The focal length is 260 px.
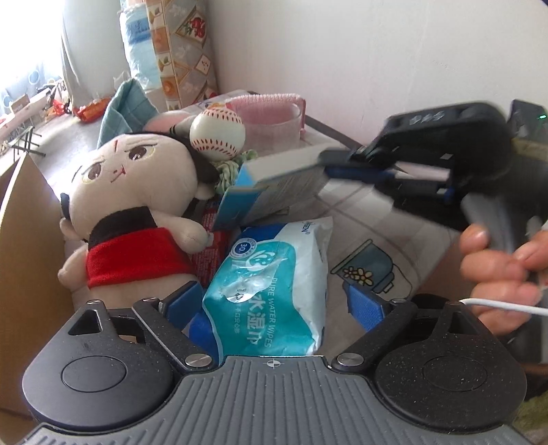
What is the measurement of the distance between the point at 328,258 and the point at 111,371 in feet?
0.61

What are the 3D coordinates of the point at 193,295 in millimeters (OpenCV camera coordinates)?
(-43, 37, 127)

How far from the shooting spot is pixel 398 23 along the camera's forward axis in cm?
29.8

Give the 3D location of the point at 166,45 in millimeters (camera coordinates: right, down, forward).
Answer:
(-352, -582, 631)

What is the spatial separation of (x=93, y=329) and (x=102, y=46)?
2.65m

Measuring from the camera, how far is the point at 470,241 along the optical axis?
4.85 inches

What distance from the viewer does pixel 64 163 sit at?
4.215ft

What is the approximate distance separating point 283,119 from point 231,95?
10.99 inches

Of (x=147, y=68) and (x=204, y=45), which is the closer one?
(x=204, y=45)

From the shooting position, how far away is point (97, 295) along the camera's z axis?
0.502 feet

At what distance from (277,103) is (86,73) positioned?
2.50 metres

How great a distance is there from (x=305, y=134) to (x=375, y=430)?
1.240ft

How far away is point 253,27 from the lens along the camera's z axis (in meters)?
0.56

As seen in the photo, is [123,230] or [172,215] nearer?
[123,230]

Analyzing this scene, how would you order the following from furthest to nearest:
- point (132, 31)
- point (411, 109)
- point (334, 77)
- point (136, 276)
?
point (132, 31)
point (334, 77)
point (411, 109)
point (136, 276)

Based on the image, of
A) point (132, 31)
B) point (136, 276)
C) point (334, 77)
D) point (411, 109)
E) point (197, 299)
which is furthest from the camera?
point (132, 31)

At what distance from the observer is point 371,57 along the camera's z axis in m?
0.39

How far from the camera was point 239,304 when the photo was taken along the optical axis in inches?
5.60

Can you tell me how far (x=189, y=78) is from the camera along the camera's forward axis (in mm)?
732

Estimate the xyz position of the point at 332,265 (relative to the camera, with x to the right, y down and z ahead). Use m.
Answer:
(0.046, 0.033, 0.205)

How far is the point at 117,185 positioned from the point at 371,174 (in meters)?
0.20

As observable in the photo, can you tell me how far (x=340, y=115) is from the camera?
532mm

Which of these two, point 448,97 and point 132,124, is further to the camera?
point 448,97
